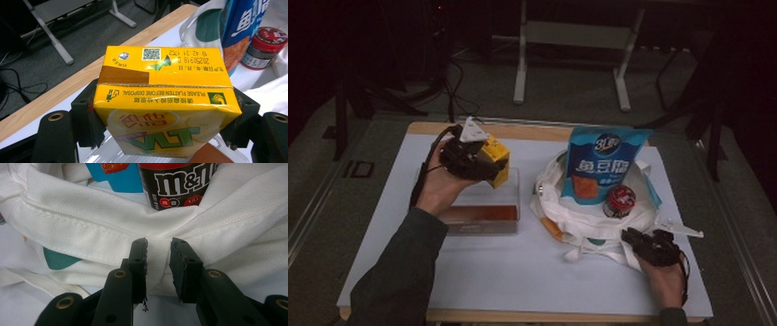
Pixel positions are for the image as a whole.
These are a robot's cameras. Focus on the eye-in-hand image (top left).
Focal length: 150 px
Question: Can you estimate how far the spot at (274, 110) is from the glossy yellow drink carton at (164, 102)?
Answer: I get 25.5 centimeters.

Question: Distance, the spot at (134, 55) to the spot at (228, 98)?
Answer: Best guess: 5.4 centimeters.

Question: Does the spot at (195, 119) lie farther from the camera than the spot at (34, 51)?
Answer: Nope

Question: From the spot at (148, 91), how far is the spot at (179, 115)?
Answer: Somewhere around 1.9 centimeters.

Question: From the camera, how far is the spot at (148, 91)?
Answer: 7.3 centimeters, roughly.

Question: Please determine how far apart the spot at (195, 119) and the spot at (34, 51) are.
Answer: About 189.5 centimeters, straight-line.

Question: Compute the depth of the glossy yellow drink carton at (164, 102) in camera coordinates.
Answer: The depth is 7.0 centimeters.

